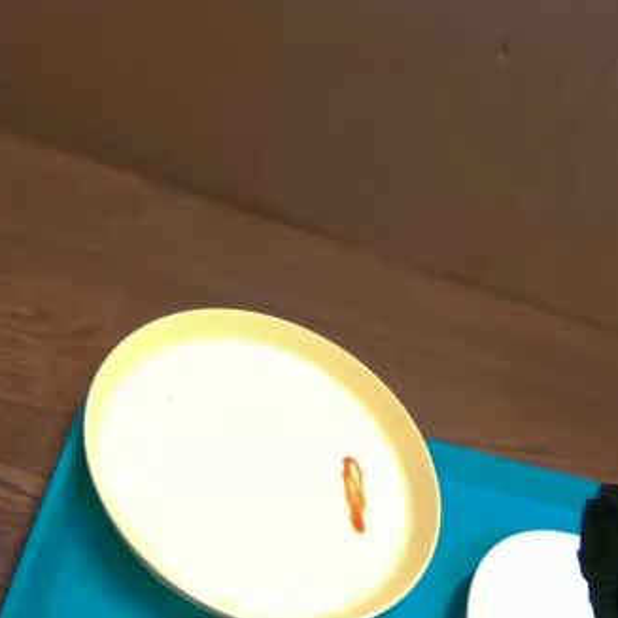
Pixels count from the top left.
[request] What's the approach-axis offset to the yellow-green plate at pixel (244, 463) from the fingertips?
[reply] 17.3 centimeters.
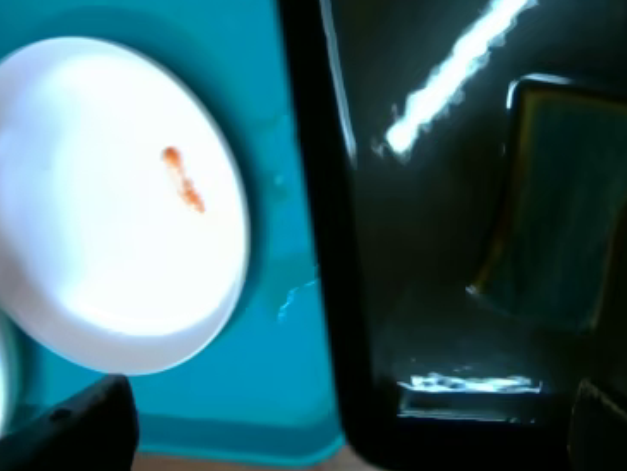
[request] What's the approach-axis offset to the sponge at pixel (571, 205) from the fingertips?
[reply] 14.9 centimeters.
